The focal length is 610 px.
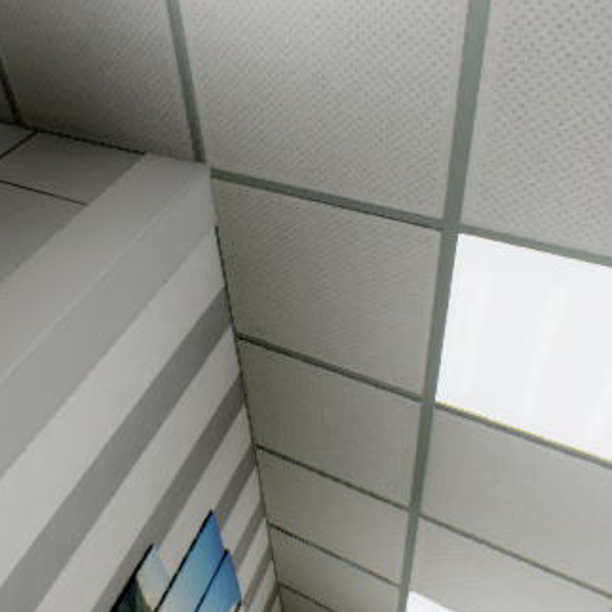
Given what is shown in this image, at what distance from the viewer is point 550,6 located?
4.82 ft

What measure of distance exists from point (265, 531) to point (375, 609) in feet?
3.07

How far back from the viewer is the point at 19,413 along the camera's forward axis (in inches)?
71.4

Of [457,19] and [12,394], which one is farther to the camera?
[12,394]

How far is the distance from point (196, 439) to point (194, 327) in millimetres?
665

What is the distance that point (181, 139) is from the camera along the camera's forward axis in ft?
7.61

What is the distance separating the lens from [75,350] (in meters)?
1.96

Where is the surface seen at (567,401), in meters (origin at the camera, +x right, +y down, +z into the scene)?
(0.98, 0.33, 2.47)

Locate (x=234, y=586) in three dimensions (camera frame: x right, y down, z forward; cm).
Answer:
(-48, 174, 428)

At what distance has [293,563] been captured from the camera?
4.92 metres

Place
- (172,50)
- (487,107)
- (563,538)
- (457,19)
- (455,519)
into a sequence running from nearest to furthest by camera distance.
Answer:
(457,19) → (487,107) → (172,50) → (563,538) → (455,519)

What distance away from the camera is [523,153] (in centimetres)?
179

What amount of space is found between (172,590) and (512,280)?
7.66ft

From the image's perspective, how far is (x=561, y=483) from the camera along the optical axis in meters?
2.85

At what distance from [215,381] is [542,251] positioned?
68.0 inches

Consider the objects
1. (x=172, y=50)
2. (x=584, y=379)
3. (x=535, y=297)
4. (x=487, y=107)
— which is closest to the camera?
(x=487, y=107)

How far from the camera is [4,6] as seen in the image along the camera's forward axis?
7.20 ft

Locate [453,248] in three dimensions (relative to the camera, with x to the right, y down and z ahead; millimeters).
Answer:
(513, -220, 2177)

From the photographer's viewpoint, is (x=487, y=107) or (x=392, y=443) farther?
(x=392, y=443)

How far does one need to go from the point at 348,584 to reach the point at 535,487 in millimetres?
2202

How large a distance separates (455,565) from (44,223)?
116 inches

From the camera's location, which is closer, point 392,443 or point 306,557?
point 392,443

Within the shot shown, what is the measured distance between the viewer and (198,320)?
2762 mm
